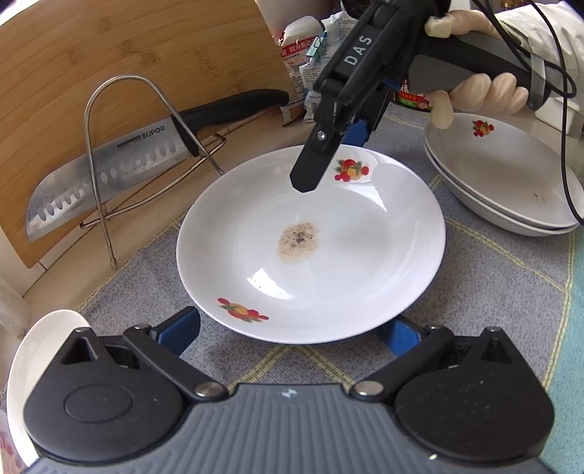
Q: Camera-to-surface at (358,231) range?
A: 194 mm.
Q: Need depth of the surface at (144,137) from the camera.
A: 200 mm.
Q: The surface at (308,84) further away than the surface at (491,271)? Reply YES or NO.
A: YES.
